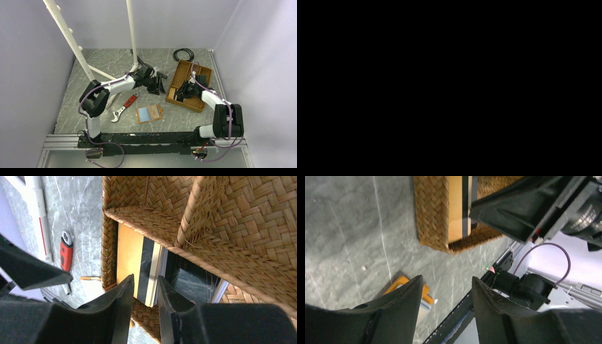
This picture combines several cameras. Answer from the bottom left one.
Checking the brown woven tray located at <245, 228> against the yellow notebook located at <147, 258>, the one nearer my gripper is the yellow notebook.
In the photo, the dark card located at <191, 279> is found to the right of the gripper.
Looking through the camera, the dark card located at <191, 279> is about 15.8 cm away.
